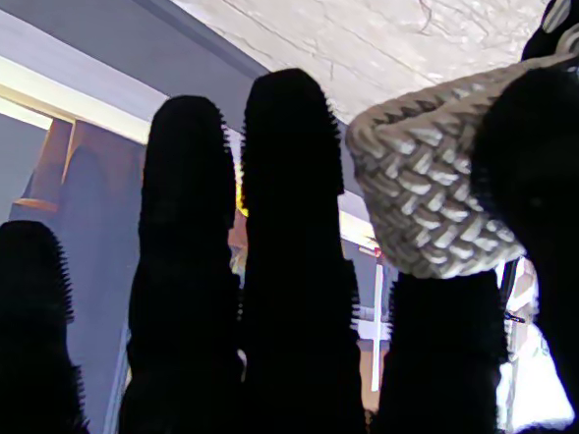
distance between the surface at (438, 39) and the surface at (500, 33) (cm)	5
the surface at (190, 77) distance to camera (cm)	49
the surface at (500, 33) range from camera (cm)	40
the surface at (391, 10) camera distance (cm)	40
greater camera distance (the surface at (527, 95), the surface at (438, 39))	surface at (438, 39)
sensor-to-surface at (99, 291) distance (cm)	41
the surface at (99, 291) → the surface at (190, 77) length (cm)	21
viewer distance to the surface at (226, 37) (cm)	51
